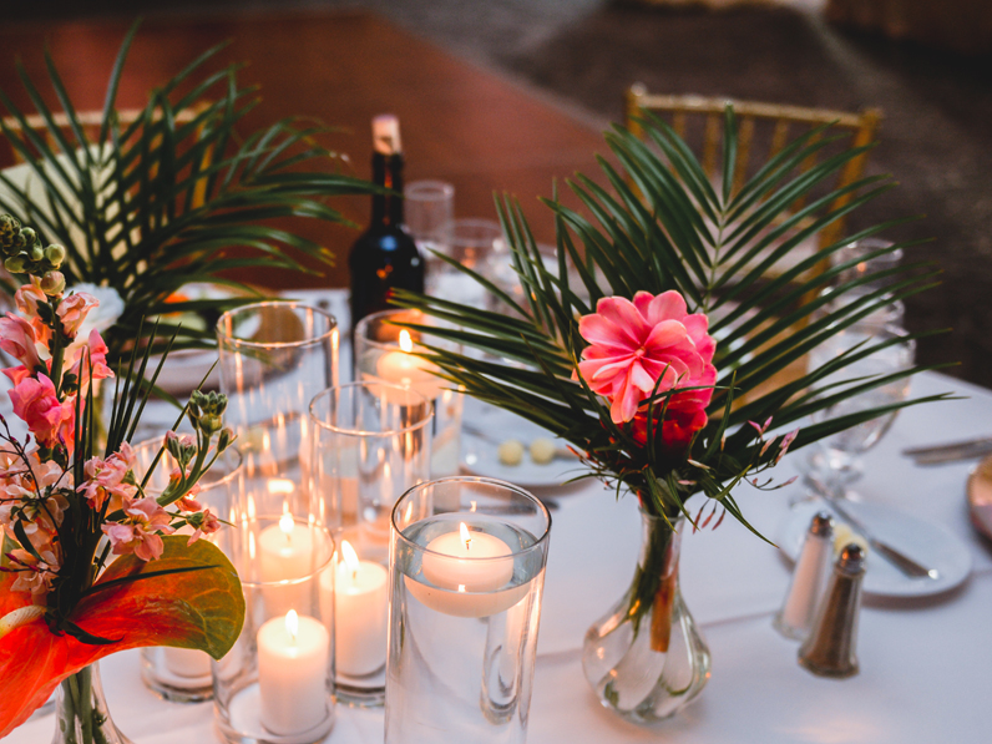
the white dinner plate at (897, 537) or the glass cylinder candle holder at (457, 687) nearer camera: glass cylinder candle holder
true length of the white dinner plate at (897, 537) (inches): 6
